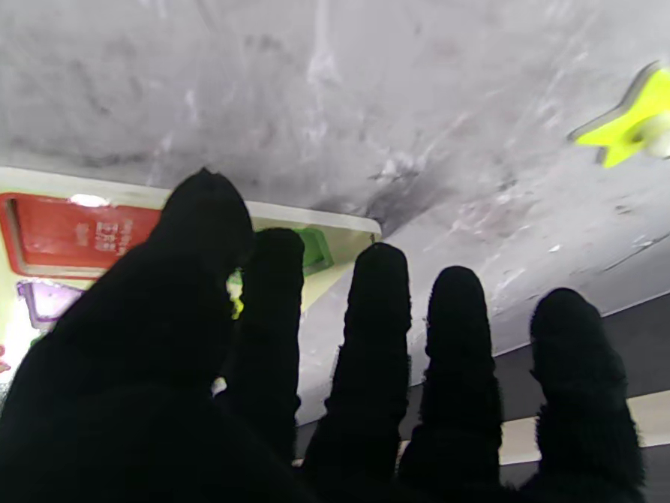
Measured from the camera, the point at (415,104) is ten centimetres away.
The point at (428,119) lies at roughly eleven centimetres from the camera.
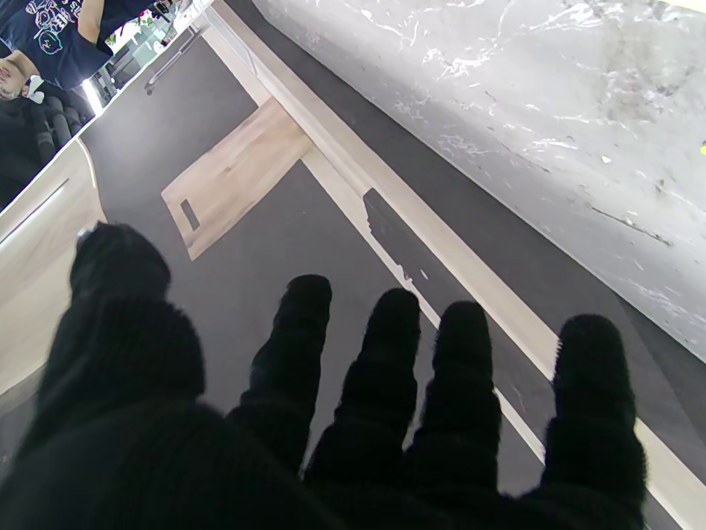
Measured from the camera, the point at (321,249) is sixty-one centimetres away.
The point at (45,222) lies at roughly eighty-two centimetres from the camera.
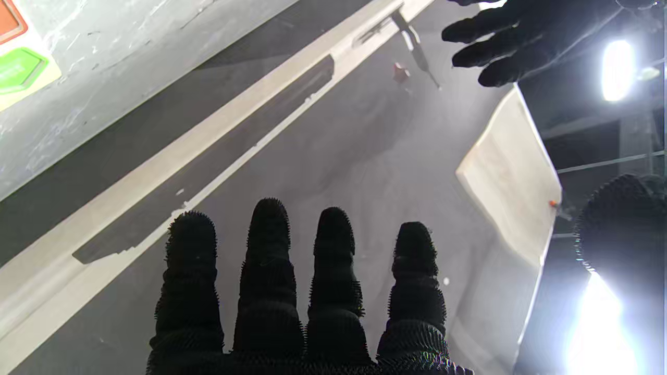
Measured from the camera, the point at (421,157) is seventy-seven centimetres away.
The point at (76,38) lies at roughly twenty-three centimetres from the camera.
